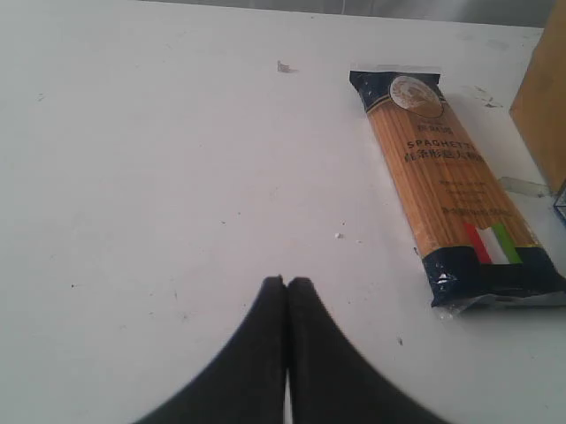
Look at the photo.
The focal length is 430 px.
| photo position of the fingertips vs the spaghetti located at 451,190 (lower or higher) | lower |
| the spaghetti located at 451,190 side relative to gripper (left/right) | right |
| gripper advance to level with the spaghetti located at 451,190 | 9.2 in |
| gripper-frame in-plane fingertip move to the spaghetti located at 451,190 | right: 5.4 in; down: 2.0 in |
